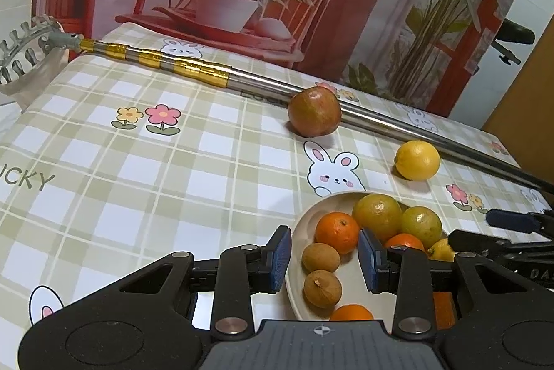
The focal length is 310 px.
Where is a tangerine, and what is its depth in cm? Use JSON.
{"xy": [352, 312], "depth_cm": 19.0}
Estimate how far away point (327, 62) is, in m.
0.76
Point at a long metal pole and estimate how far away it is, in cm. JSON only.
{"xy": [223, 76], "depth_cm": 39.3}
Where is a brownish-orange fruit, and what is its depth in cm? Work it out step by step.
Position in the image: (315, 114)
Edges: (289, 119), (339, 104)
Span in the image = √((339 - 289)² + (119 - 104)²) = 52 px
Real span ≈ 6.4 cm
Depth = focal length · real span / span in the image = 310 · 6.4 / 52 = 38.2 cm
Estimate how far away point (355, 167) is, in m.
0.39
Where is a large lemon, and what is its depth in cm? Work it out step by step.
Position in the image: (417, 159)
Edges: (417, 140), (417, 180)
Span in the image = 180 - 140 = 40 px
Real span ≈ 5.2 cm
Depth = focal length · real span / span in the image = 310 · 5.2 / 40 = 40.3 cm
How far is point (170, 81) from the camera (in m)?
0.37
